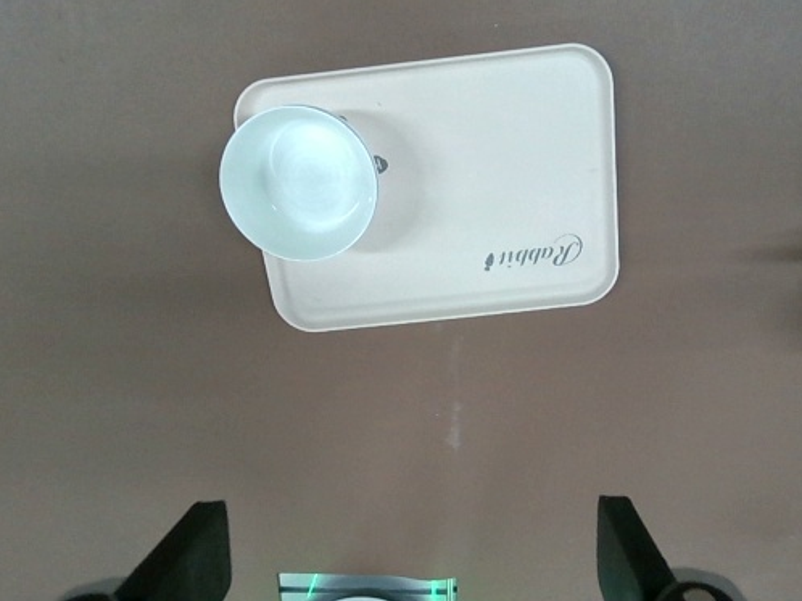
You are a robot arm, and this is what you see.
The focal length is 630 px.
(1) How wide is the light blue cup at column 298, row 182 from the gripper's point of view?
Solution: 120 mm
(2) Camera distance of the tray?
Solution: 519 mm
